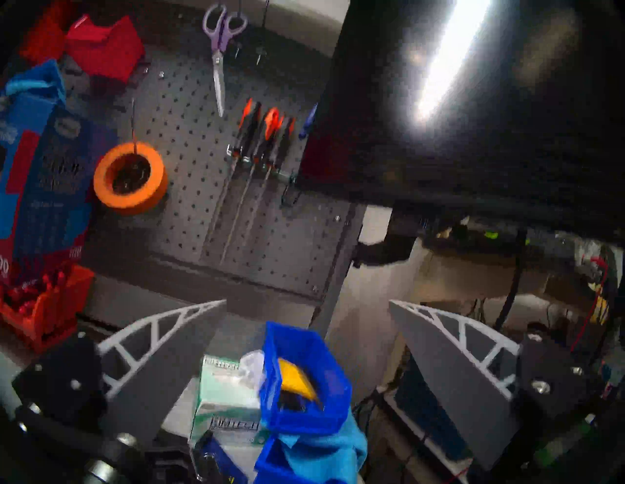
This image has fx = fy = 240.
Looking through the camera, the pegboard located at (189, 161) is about 418 millimetres away.
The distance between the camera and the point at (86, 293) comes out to 347 millimetres.
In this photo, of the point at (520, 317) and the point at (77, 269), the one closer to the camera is the point at (77, 269).
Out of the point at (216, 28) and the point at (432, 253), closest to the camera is the point at (216, 28).
